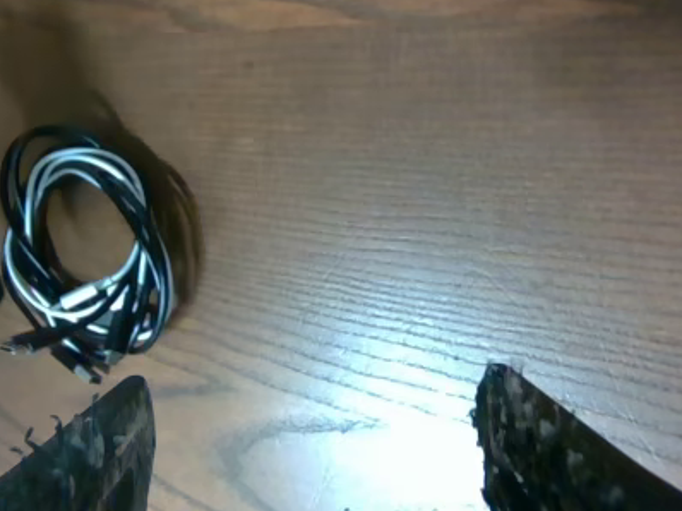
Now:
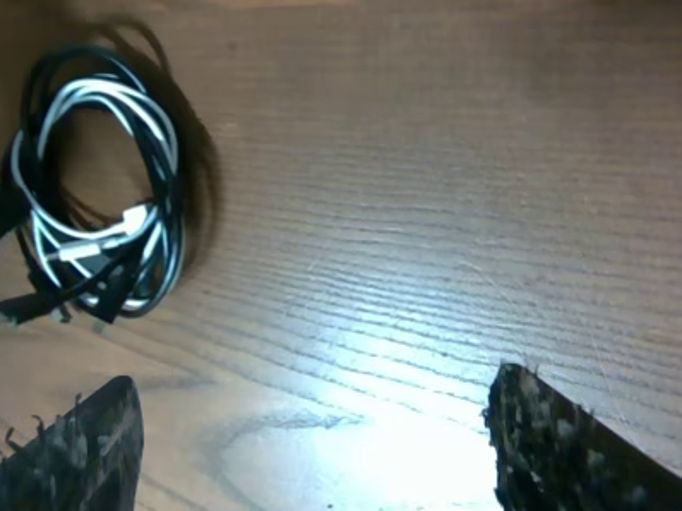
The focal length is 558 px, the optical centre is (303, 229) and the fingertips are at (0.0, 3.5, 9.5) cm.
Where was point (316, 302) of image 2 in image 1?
[331, 309]
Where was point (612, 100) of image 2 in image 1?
[615, 110]
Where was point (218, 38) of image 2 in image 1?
[235, 57]
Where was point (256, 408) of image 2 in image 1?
[273, 414]
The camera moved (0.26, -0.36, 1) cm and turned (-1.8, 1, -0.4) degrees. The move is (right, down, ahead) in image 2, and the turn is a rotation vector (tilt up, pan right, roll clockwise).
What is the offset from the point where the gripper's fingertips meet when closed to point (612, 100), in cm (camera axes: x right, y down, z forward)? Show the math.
In image 1: (615, 110)
Lens distortion: small
With the camera's turn undone = (615, 110) rotated by (1.8, -1, 0.4) degrees = (605, 95)
Parallax in x = 605 − 612 = -7 px, too small to triangulate
Depth ≈ 19.5 cm
Right of the camera = (x − centre x) × depth ÷ focal length = (612 − 303) × 19.5 ÷ 558 = 10.8 cm
Down from the camera = (y − centre y) × depth ÷ focal length = (100 − 229) × 19.5 ÷ 558 = -4.5 cm
Offset = (right, down, depth) − fingertips = (10.8, -4.5, 19.5) − (0.0, 3.5, 9.5) = (10.8, -8.0, 10.0) cm
Between the fingers? no
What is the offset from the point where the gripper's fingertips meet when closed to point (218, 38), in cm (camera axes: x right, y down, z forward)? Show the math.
In image 1: (235, 57)
Lens distortion: small
With the camera's turn undone = (235, 57) rotated by (1.8, -1, 0.4) degrees = (226, 37)
Parallax in x = 226 − 218 = 8 px, too small to triangulate
Depth ≈ 25.5 cm
Right of the camera = (x − centre x) × depth ÷ focal length = (218 − 303) × 25.5 ÷ 558 = -3.9 cm
Down from the camera = (y − centre y) × depth ÷ focal length = (38 − 229) × 25.5 ÷ 558 = -8.7 cm
Offset = (right, down, depth) − fingertips = (-3.9, -8.7, 25.5) − (0.0, 3.5, 9.5) = (-3.9, -12.2, 16.0) cm
Between the fingers? no
